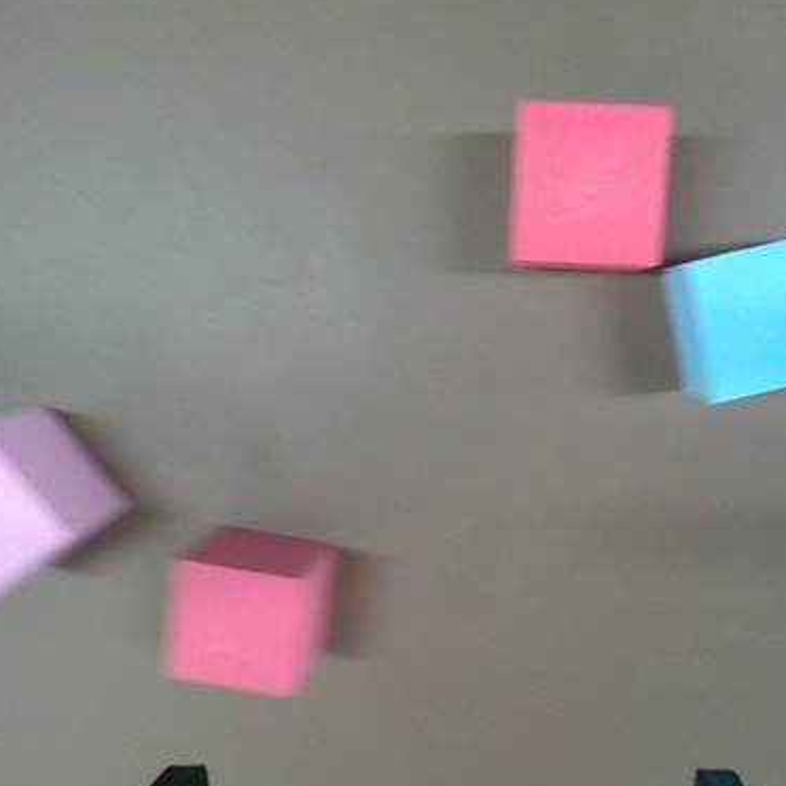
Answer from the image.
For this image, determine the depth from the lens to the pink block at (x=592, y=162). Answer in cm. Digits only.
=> 32.7
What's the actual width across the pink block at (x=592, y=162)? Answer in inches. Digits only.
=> 2.4
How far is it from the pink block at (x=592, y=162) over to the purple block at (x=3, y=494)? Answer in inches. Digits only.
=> 11.6
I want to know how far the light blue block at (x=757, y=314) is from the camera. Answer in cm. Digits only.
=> 33.8
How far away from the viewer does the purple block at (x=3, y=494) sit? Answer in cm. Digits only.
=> 36.7
